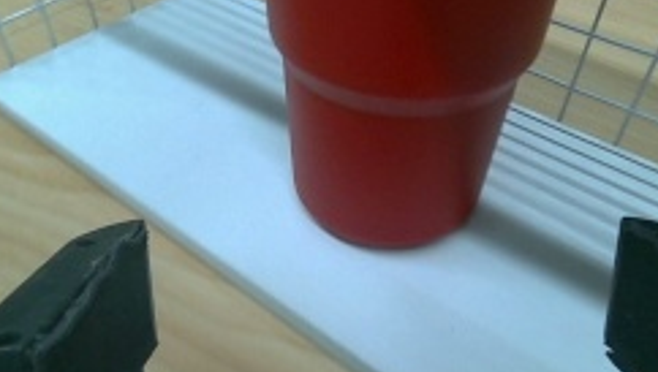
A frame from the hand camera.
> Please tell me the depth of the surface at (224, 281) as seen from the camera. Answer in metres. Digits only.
0.220
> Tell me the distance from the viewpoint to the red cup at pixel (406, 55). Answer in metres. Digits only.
0.148
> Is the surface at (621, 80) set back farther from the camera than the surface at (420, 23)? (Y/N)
Y.
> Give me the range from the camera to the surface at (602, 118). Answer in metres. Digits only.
0.296
